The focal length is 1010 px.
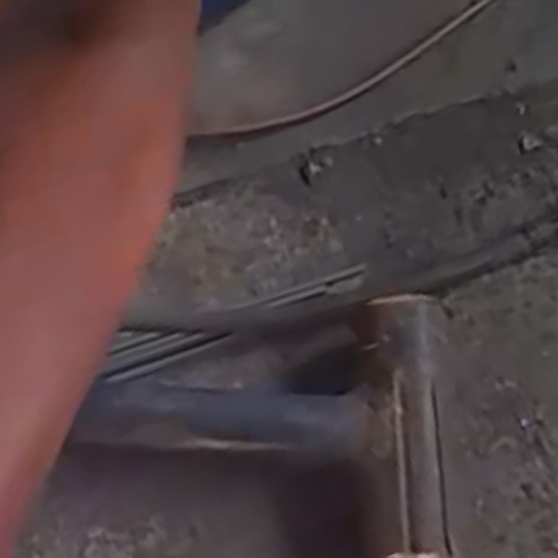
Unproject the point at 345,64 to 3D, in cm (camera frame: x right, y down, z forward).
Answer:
(4.0, -13.1, 62.2)

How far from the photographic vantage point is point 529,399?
0.522 m

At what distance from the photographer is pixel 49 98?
32.8 centimetres

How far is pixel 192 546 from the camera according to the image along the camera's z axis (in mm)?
461

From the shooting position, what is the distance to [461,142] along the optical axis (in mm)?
601

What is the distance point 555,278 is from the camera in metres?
0.564

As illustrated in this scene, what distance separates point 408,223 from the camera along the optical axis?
1.854ft

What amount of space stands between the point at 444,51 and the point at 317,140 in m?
0.110

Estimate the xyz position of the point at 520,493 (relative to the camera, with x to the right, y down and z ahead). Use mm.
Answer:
(116, 104, 498)

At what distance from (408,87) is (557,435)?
223 millimetres

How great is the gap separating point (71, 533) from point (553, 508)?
23.0 cm

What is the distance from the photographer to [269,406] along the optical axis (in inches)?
18.89

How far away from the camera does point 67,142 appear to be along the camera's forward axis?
12.99 inches

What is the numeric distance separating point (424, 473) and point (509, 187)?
20.6 cm

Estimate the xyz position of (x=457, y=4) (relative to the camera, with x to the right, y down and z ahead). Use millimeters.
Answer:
(112, -174, 651)

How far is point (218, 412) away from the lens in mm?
481

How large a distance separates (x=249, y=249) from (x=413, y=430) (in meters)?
0.145

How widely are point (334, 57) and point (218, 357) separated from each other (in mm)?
220
